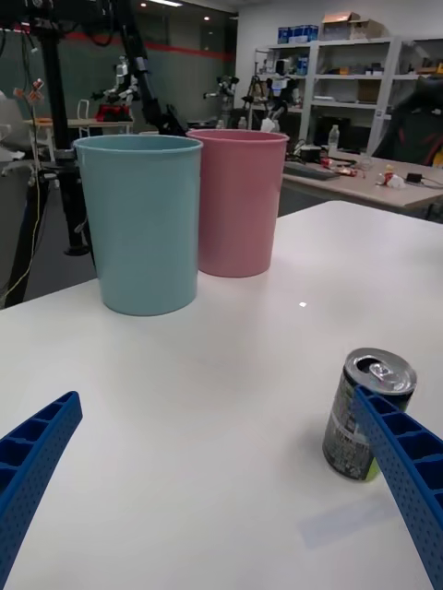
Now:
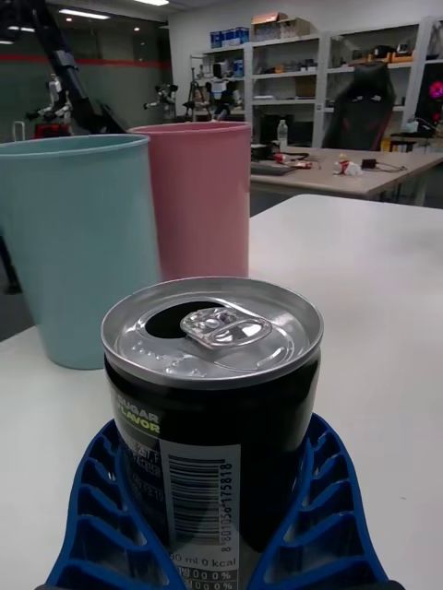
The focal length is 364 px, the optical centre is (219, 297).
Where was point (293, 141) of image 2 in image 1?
[346, 145]
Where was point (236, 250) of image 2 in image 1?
[262, 241]
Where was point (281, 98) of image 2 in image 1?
[342, 100]
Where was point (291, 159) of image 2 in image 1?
[337, 164]
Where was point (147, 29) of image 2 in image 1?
[216, 18]
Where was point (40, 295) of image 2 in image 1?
[106, 254]
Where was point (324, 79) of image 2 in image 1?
[389, 85]
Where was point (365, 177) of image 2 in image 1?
[407, 191]
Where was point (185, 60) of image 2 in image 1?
[249, 53]
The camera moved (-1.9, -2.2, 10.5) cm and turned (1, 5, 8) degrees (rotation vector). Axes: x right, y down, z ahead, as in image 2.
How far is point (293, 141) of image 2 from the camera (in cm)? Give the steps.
Match in image 1: (346, 145)
Lens distortion: small
With the camera's turn undone = (346, 145) rotated by (-1, -5, -8) degrees = (290, 142)
Shift in x = 290 - 293 = -3 px, too small to triangulate
Estimated depth ≈ 710.1 cm
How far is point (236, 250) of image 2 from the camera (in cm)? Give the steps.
Match in image 1: (262, 241)
Lens distortion: small
With the camera's turn undone = (262, 241) rotated by (-1, -5, -8) degrees = (222, 245)
Shift in x = 222 - 236 = -14 px
Pixels from centre = 222 - 219 = 3 px
Depth = (focal length × move right - pixels from centre × move ahead) / shift = (364 × (-1.9) - 3 × 10.5) / (-14) = (-691.6 - 31.5) / (-14) = -723.1 / (-14) = 51.6 cm
